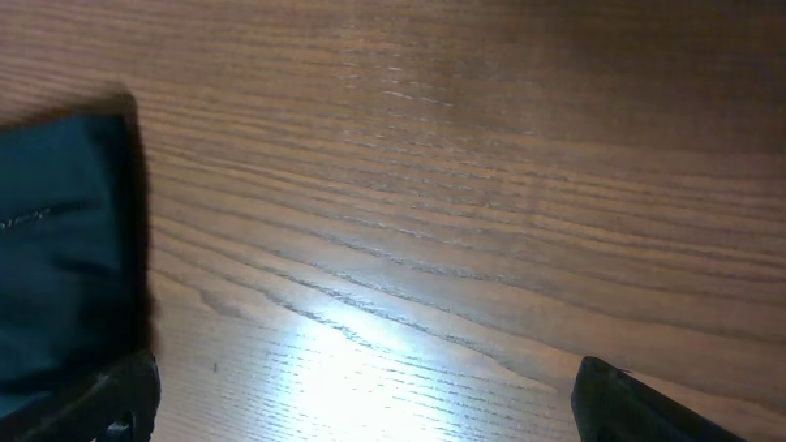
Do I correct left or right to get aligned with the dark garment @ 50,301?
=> I'm going with left.
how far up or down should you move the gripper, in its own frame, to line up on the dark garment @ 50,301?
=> It's 2.9 inches down.
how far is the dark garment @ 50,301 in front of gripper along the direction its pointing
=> Roughly 5.6 inches ahead of the tips.
